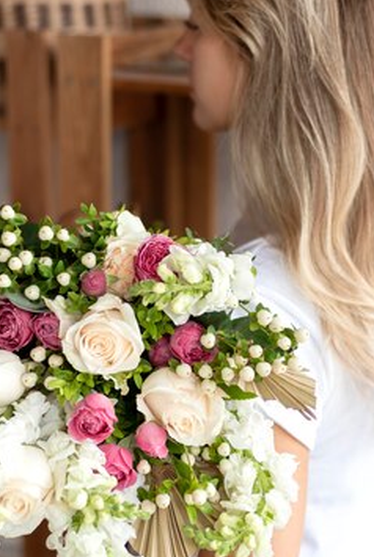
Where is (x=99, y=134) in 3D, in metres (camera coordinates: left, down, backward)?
(0.12, -0.20, -1.75)

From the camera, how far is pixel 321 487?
4.11ft

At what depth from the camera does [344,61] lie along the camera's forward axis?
1198mm

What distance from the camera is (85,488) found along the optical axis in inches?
35.4

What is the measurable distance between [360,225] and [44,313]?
1.23ft

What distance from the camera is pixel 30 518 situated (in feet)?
2.98

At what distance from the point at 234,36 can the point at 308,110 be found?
121mm

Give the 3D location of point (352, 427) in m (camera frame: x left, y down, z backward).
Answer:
(-0.16, 0.15, -1.23)

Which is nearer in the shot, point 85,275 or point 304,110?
point 85,275

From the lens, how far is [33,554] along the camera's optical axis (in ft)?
6.46

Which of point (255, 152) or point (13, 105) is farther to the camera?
point (13, 105)

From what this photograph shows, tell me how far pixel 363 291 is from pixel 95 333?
1.14ft

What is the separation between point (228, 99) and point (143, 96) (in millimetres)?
777

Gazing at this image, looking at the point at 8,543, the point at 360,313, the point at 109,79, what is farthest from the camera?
the point at 8,543

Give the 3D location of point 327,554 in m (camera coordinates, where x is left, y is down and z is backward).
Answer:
(-0.15, 0.29, -1.27)

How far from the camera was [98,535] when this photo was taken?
35.4 inches

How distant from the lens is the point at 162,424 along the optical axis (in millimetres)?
945

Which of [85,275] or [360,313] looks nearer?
[85,275]

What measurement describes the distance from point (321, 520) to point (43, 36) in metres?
0.85

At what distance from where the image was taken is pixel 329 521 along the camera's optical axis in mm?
1260

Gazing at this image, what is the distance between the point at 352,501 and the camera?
1262 millimetres

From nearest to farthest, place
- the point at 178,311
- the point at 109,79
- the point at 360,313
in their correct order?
the point at 178,311
the point at 360,313
the point at 109,79

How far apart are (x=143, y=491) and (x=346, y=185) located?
38 centimetres
